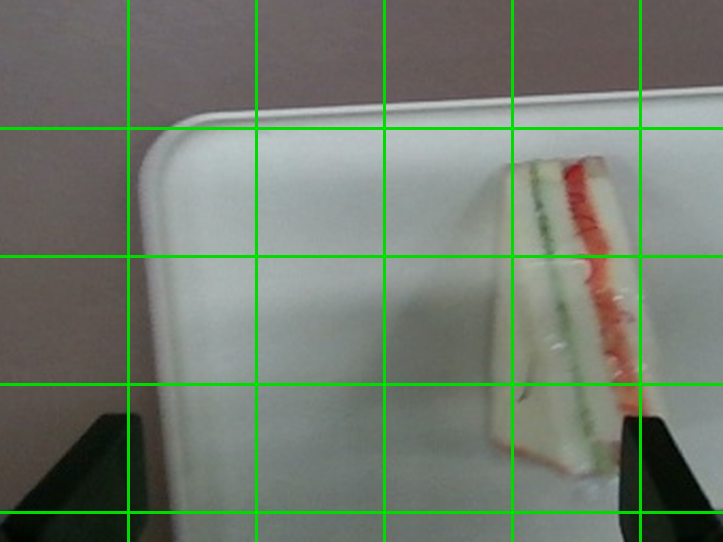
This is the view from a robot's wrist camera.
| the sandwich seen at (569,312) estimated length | 13.7 cm |
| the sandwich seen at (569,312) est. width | 7.4 cm |
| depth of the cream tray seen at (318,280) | 38.4 cm |
